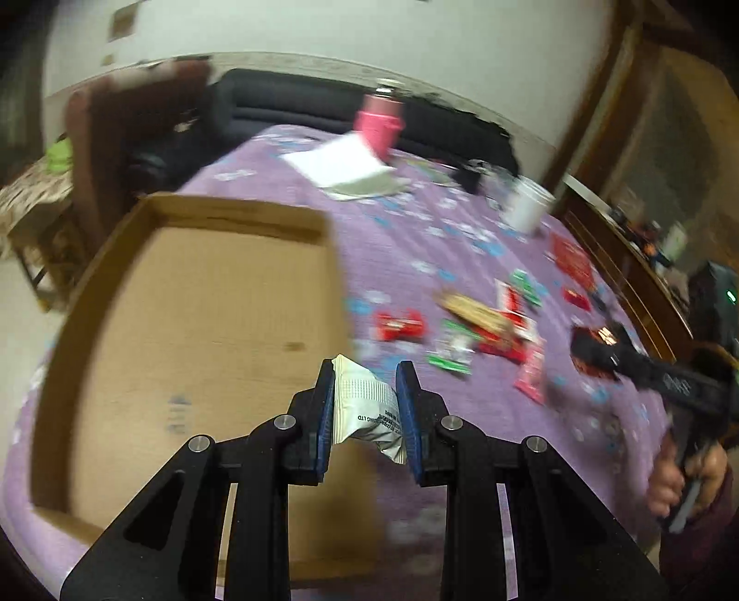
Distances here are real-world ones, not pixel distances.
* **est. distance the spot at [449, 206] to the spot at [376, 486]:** 46 cm.
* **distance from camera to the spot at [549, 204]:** 48 cm.
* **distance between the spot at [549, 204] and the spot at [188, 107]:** 171 cm.
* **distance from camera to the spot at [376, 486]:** 16 cm.
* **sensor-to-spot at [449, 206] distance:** 49 cm.
